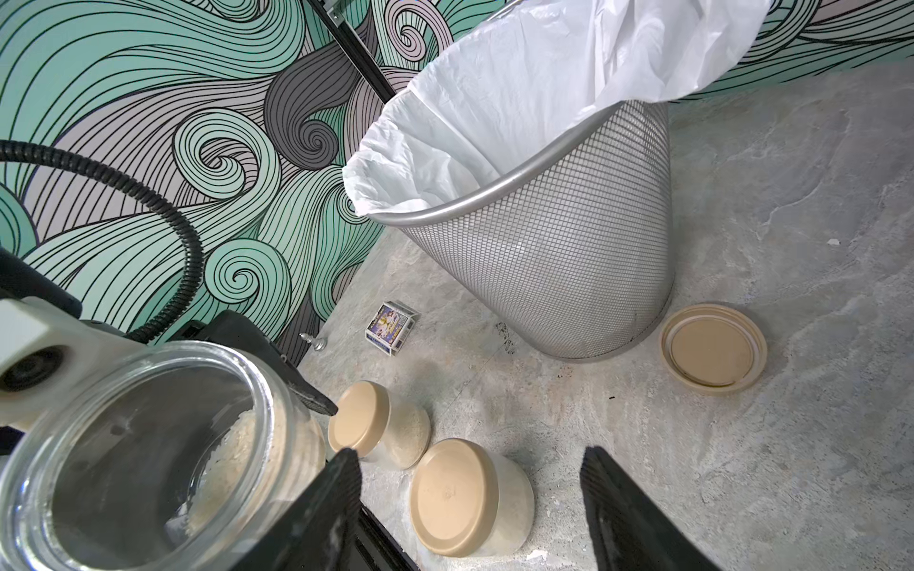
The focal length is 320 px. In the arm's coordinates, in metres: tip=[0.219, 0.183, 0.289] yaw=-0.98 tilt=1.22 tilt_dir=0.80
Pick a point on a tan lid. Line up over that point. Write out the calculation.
Tan lid: pixel (455, 482)
Going straight down, the gripper lands at: (628, 540)
Offset right in the picture: about -0.112 m
Offset up in the picture: about 0.033 m
Picture right, in the arm's axes = (cos(yaw), sin(yaw)) = (cos(-0.98), sin(-0.98)) = (0.557, -0.830)
Picture up, in the arm's axes = (-sin(yaw), cos(yaw)) = (0.830, 0.557)
Move = offset right * picture right + offset up * picture up = -0.112 * (0.557, -0.830) + 0.033 * (0.830, 0.557) = (-0.035, 0.111) m
Goal = tip + move = (0.219, 0.183) + (-0.035, 0.111) = (0.184, 0.294) m
Length of the move = sqrt((-0.035)^2 + 0.111^2) = 0.116 m
Lined up to begin with (within 0.02 m)? 0.116 >= 0.02, so no
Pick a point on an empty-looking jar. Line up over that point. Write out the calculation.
Empty-looking jar: pixel (379, 425)
Going straight down, the gripper lands at: (628, 540)
Offset right in the picture: about -0.228 m
Offset up in the picture: about 0.100 m
Picture right, in the arm's axes = (cos(yaw), sin(yaw)) = (cos(-0.98), sin(-0.98)) = (0.557, -0.830)
Picture up, in the arm's axes = (-sin(yaw), cos(yaw)) = (0.830, 0.557)
Move = offset right * picture right + offset up * picture up = -0.228 * (0.557, -0.830) + 0.100 * (0.830, 0.557) = (-0.044, 0.245) m
Goal = tip + move = (0.219, 0.183) + (-0.044, 0.245) = (0.175, 0.428) m
Length of the move = sqrt((-0.044)^2 + 0.245^2) = 0.249 m
Lined up to begin with (within 0.02 m)? 0.249 >= 0.02, so no
